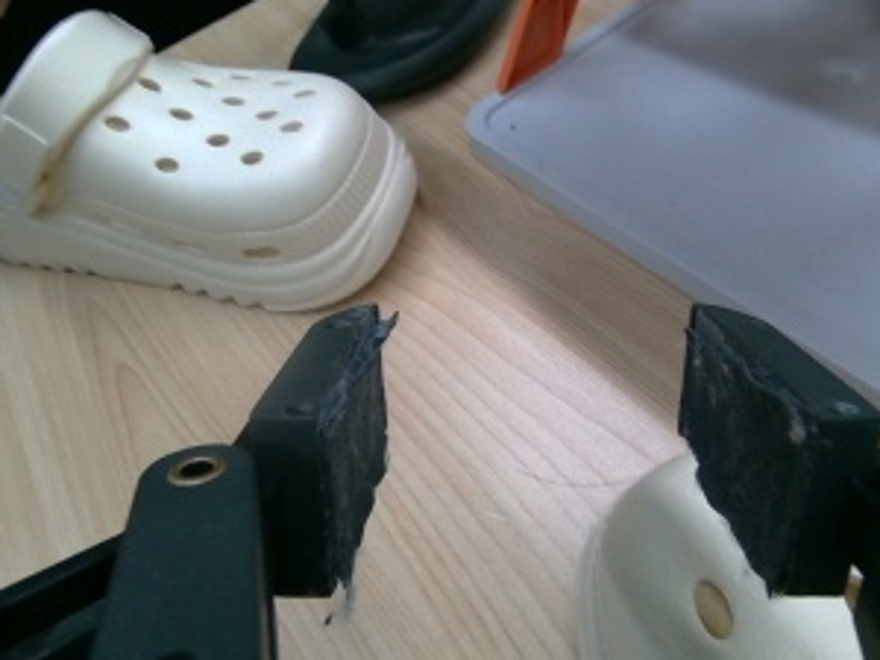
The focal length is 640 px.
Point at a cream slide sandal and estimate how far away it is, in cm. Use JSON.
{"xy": [162, 171], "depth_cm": 24.1}
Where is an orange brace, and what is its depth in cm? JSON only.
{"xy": [547, 33], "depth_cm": 30.6}
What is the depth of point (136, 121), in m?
0.244
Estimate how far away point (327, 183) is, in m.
0.234
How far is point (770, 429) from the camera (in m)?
0.078
